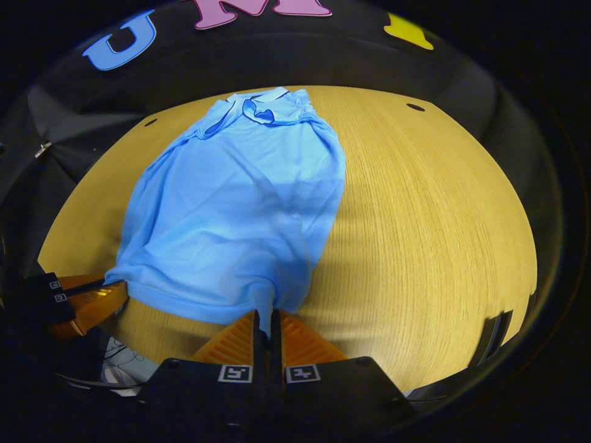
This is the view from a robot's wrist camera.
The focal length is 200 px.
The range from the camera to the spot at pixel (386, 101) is 39 cm.
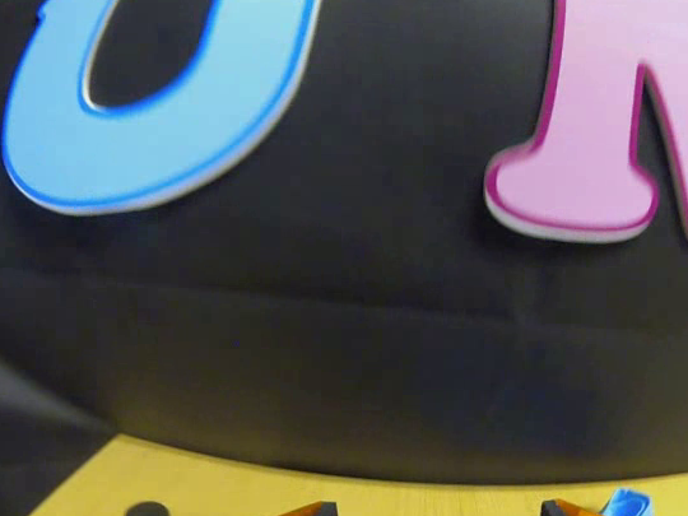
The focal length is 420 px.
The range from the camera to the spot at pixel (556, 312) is 24 cm.
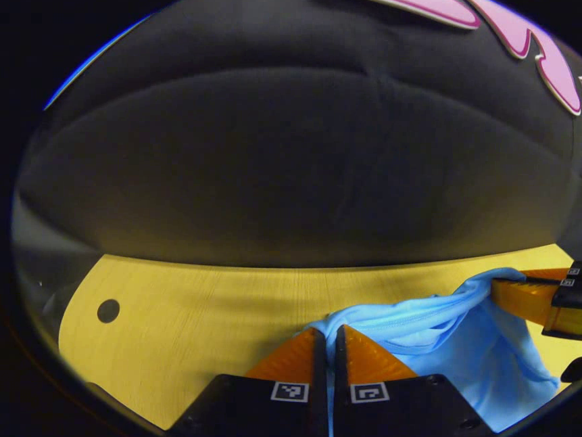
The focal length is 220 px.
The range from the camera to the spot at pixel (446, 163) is 14 cm.
